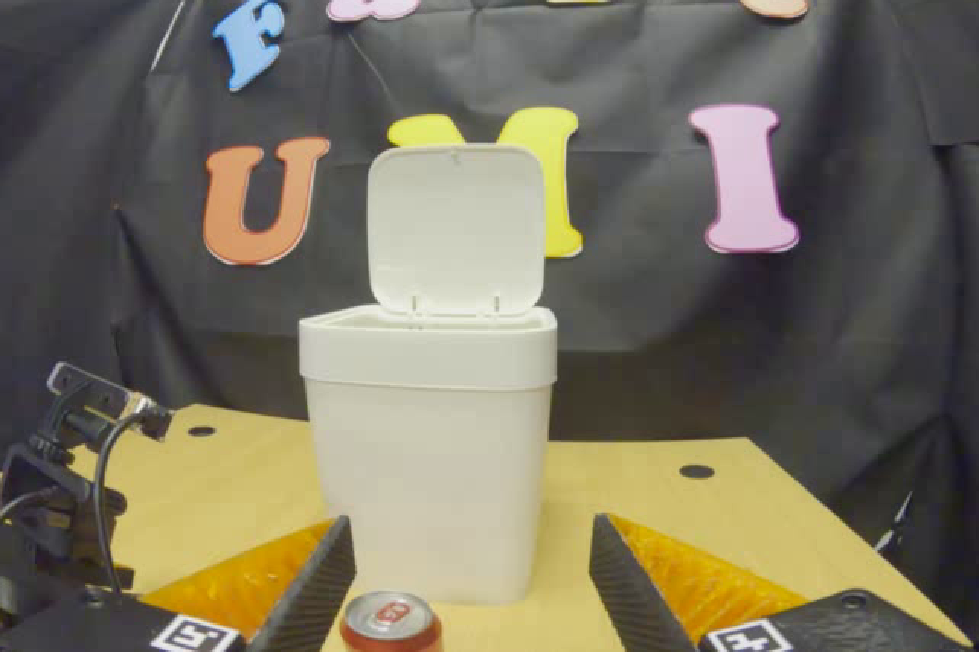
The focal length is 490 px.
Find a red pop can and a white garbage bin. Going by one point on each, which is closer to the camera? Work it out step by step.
Red pop can: at (394, 651), depth ~ 22.0 cm
White garbage bin: at (432, 463), depth ~ 35.8 cm
Comparison: 22.0 < 35.8
Closer to the camera: red pop can
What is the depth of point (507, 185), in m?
0.502
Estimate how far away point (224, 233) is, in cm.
94.1
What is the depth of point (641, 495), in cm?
60.0
